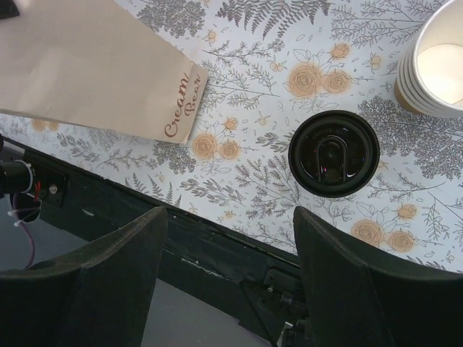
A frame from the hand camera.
From the camera's view, the hand is located, with respect to the beige paper bag located at (82, 64), on the right.
The gripper backs away from the lid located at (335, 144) by moving to the left.
The beige paper bag located at (82, 64) is the target; the vertical direction the lid needs to travel in the image is up.
